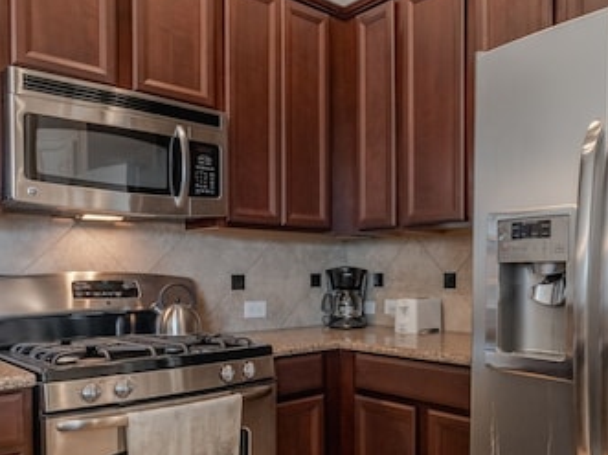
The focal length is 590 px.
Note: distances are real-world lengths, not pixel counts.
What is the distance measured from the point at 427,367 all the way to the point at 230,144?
4.03 feet

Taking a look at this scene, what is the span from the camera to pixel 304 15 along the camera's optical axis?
2812mm

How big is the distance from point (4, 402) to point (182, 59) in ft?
4.61

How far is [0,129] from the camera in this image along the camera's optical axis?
81.2 inches

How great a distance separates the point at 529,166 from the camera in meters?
1.40

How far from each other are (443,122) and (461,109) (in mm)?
99

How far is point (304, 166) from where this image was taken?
9.08ft

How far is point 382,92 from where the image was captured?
2.69 meters

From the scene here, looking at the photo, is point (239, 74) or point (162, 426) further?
point (239, 74)

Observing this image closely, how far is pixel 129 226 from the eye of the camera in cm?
261

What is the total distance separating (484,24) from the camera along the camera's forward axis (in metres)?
2.26

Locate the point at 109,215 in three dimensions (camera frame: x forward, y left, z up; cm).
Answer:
(233, 71, 4)

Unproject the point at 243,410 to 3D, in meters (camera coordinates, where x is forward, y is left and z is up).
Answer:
(2.06, 0.21, -0.64)

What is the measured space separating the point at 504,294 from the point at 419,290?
1408 millimetres

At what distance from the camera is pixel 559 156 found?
134cm

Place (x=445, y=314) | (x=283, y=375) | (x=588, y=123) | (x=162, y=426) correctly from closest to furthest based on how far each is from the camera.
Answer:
(x=588, y=123) < (x=162, y=426) < (x=283, y=375) < (x=445, y=314)

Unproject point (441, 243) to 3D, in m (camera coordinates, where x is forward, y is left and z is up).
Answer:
(2.76, -0.66, -0.07)

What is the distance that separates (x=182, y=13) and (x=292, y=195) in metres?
0.84

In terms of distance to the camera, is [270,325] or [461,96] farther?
[270,325]

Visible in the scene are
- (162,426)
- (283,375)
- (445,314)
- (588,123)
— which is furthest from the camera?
(445,314)

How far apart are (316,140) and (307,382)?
1130 mm

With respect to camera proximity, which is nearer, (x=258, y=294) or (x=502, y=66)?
(x=502, y=66)

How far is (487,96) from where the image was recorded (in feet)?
5.02
